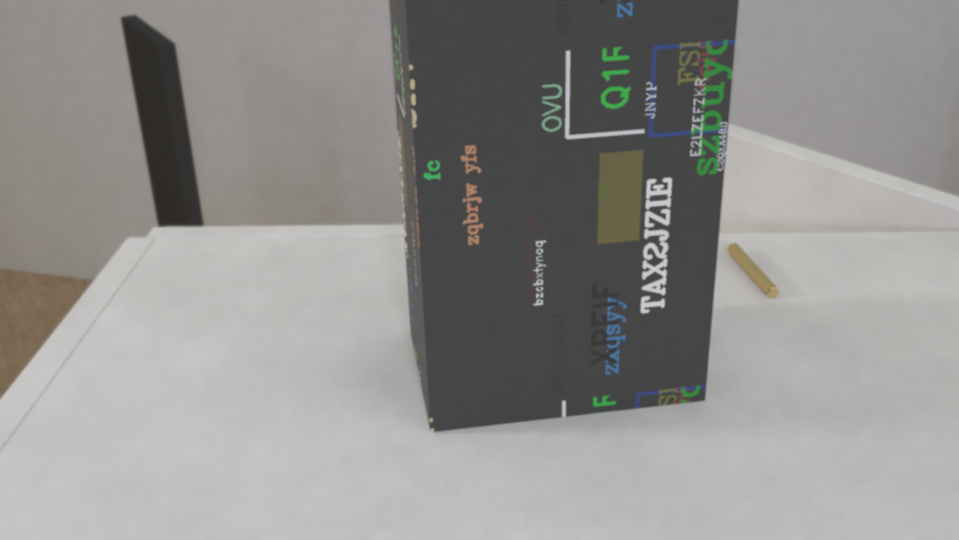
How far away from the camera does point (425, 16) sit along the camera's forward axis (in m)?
0.295

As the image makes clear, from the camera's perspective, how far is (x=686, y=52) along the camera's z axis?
0.312m

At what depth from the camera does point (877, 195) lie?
21.61 inches

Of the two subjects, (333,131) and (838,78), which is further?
(333,131)

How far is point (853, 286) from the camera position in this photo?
0.444m

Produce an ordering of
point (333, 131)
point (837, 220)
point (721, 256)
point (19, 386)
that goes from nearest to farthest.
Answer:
point (19, 386) → point (721, 256) → point (837, 220) → point (333, 131)

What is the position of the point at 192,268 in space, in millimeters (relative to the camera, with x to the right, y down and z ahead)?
(-130, -1, 476)

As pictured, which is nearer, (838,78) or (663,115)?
(663,115)

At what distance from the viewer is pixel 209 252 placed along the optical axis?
0.491m

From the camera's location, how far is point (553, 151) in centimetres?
31.9

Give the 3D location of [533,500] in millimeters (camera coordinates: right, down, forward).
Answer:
(17, 71, 325)

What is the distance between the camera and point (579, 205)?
0.328 meters

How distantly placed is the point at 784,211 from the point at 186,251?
332mm

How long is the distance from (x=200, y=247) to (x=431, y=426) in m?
0.192

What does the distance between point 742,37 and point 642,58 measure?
2.661 metres

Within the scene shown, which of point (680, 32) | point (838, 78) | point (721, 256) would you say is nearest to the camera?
point (680, 32)

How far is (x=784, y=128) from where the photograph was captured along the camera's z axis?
9.523 ft

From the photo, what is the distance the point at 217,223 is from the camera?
357.9 centimetres

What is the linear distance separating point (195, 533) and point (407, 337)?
127 mm

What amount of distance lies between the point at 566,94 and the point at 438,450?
0.125m

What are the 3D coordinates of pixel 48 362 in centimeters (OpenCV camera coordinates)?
(-16.7, 3.6, 40.5)

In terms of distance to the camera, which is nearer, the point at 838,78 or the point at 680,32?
the point at 680,32

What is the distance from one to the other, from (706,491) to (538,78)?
13.7 cm
